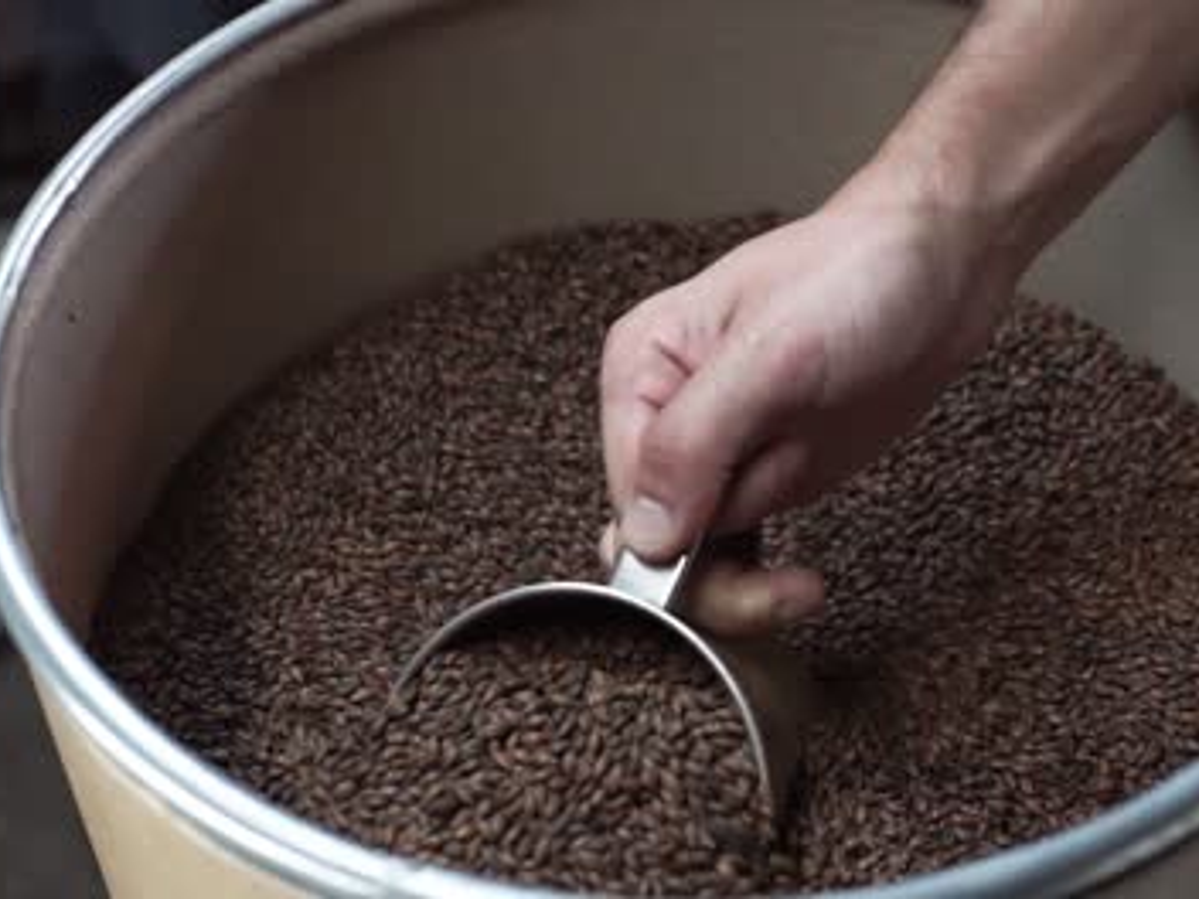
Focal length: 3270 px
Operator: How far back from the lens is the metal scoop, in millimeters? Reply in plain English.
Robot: The camera sees the metal scoop at a depth of 1092 mm.
